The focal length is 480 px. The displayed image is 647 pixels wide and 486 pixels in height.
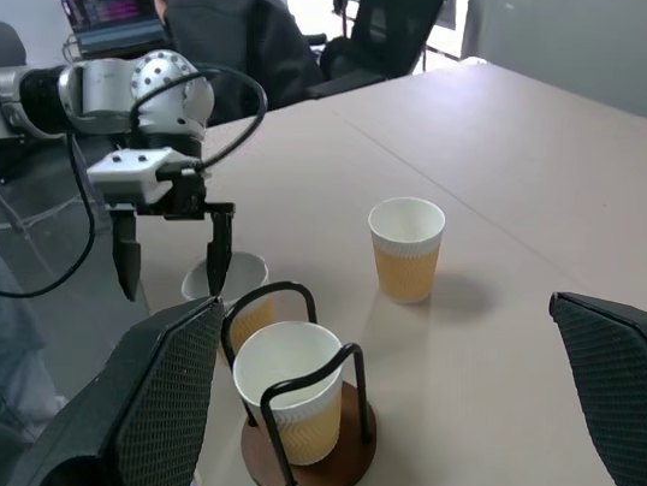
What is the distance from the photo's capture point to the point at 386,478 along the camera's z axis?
1.053 feet

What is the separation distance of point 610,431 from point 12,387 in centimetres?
106.3

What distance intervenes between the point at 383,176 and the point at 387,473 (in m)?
0.39

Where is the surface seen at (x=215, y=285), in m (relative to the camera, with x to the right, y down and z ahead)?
(-0.090, 0.036, 0.401)

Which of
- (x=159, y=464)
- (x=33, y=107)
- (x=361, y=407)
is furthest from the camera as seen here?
(x=33, y=107)

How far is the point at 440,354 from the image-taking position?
0.40 m

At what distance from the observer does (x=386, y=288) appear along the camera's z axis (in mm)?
452

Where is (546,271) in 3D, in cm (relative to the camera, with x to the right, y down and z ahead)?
(22.3, 2.8, 46.7)

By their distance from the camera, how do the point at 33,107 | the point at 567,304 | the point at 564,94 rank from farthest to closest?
1. the point at 564,94
2. the point at 33,107
3. the point at 567,304

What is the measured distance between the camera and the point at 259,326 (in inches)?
15.25

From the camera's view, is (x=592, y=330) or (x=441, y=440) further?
(x=441, y=440)

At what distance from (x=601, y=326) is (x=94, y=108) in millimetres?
404

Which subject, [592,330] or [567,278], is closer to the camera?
[592,330]

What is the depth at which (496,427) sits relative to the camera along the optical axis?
1.126 ft

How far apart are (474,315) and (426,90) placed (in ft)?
1.79

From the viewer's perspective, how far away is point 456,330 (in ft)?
1.38

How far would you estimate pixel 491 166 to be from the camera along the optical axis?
62.9 centimetres

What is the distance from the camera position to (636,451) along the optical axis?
75 millimetres

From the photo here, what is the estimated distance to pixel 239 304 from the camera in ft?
0.99

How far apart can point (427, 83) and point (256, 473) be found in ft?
2.48

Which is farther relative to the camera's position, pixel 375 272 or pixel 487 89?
pixel 487 89

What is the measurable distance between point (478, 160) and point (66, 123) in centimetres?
49.1

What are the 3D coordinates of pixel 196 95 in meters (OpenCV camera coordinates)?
(-0.103, -0.120, 0.390)
